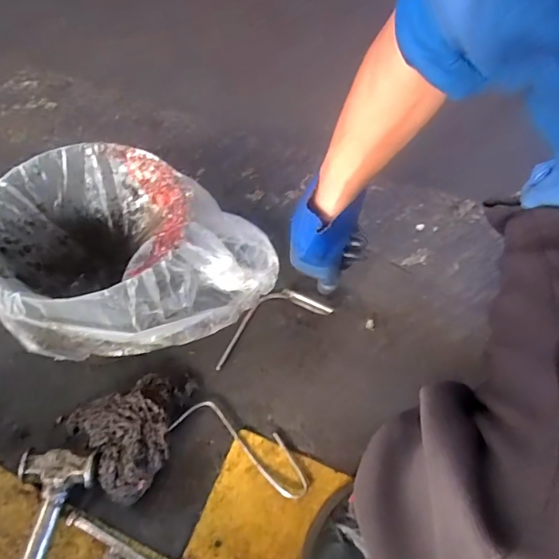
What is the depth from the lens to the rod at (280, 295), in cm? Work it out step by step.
Edge pixels: (214, 368), (333, 308)
True size parallel to the image plane ≈ 21.7 cm
Apparent size = √((333 - 214)² + (368 - 308)²) = 133 px
Focal length ≈ 460 px
Depth = focal length · true size / apparent size = 460 · 21.7 / 133 = 75.1 cm
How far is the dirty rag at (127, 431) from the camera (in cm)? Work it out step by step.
Edge pixels: (89, 450), (195, 378)
True size parallel to the image plane ≈ 17.6 cm
Apparent size = √((195 - 89)² + (450 - 378)²) = 128 px
Depth = focal length · true size / apparent size = 460 · 17.6 / 128 = 63.3 cm
